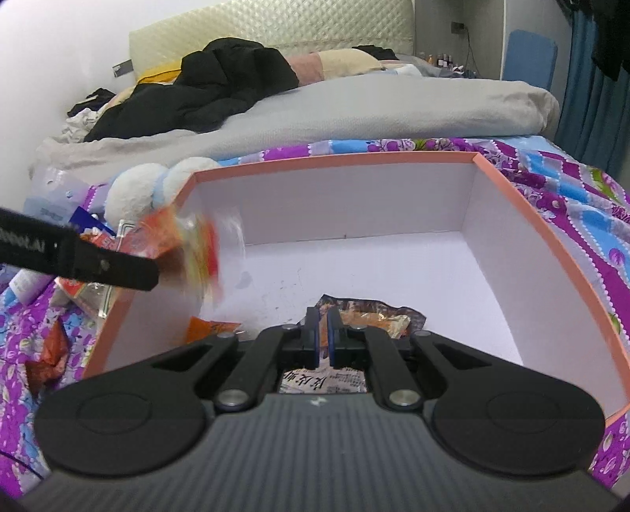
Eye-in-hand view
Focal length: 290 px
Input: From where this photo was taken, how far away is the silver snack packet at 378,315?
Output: Roughly 25.6 centimetres from the viewpoint.
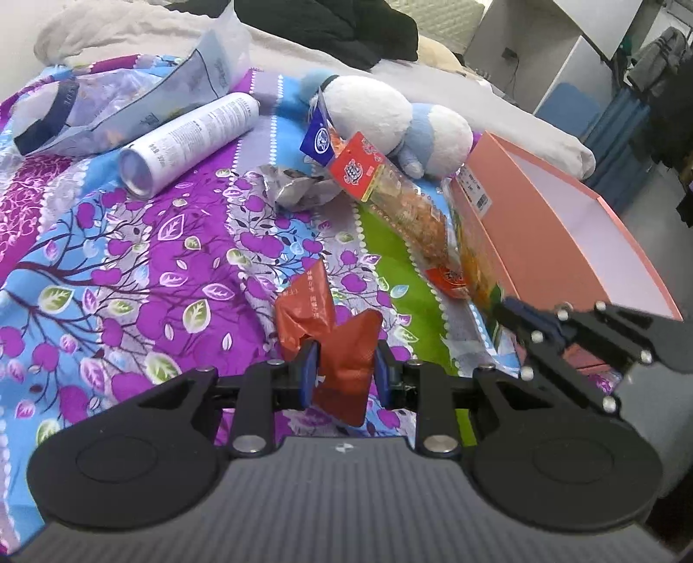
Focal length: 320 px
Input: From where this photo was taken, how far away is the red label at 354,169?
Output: Roughly 31.9 centimetres from the viewpoint.
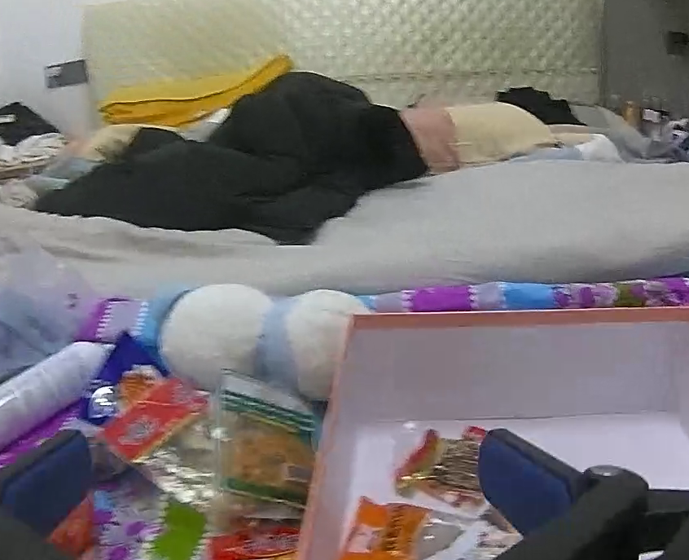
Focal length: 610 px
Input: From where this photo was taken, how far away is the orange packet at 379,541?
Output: Roughly 39.9 centimetres from the viewpoint.
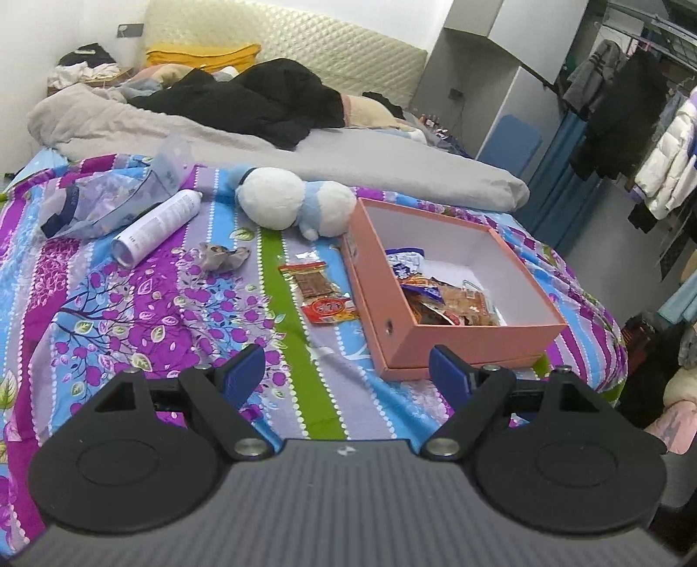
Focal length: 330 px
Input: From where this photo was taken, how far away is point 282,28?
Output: Roughly 148.2 centimetres from the viewpoint.
